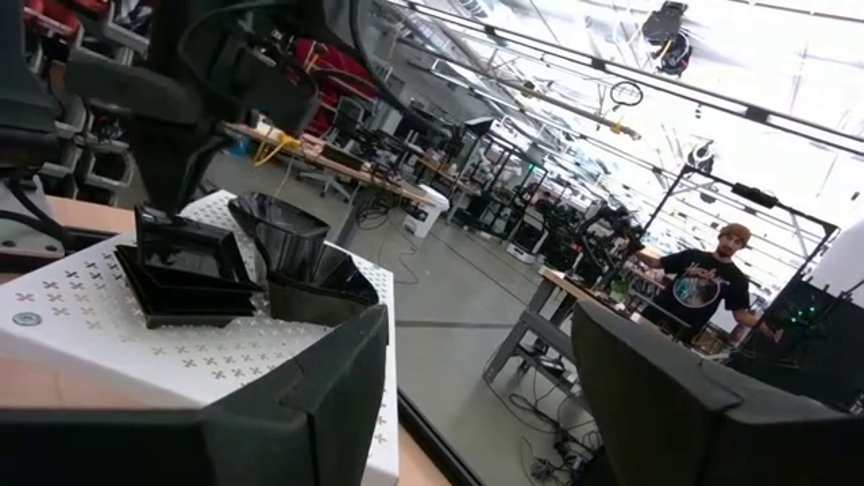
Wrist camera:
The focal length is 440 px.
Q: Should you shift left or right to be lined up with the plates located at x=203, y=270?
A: left
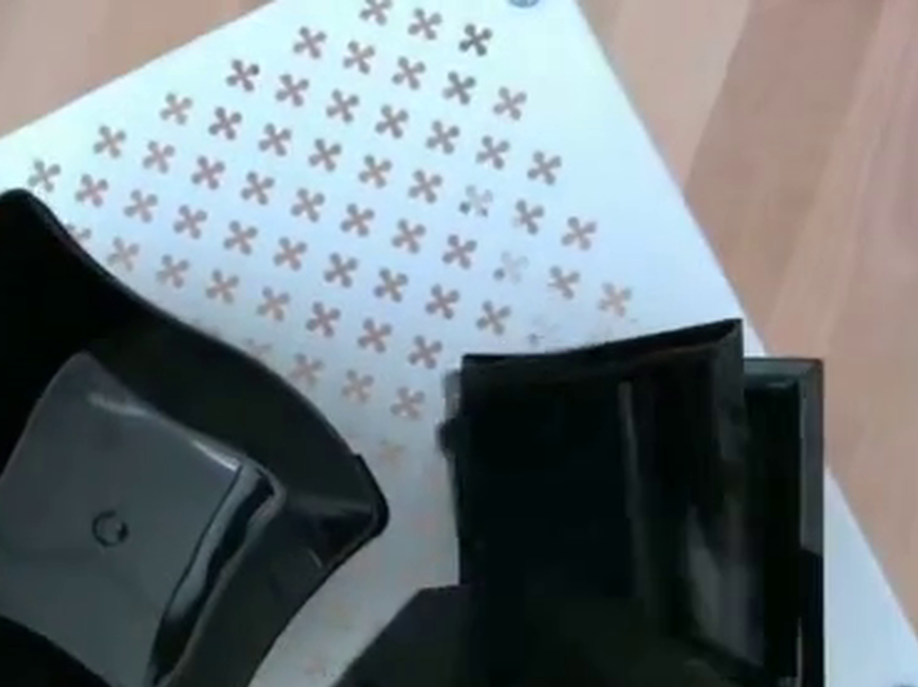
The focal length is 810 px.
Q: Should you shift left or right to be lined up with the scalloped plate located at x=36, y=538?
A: left
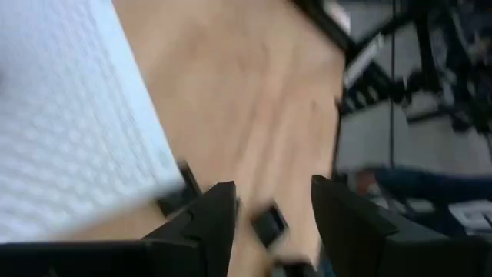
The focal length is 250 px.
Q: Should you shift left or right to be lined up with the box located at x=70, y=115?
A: left
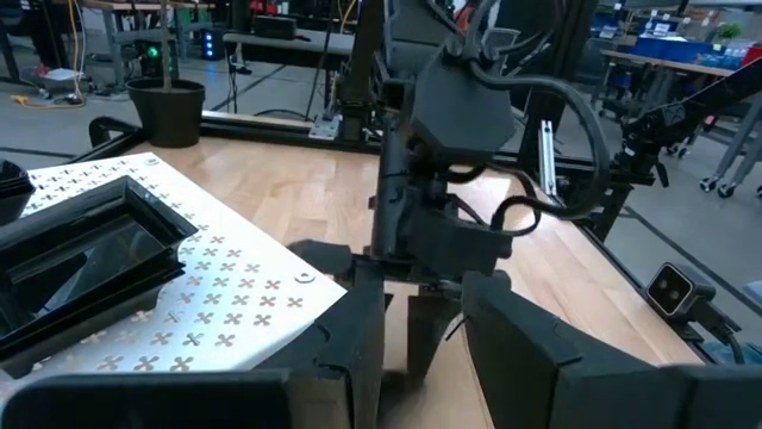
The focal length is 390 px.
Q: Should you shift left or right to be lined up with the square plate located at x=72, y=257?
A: left
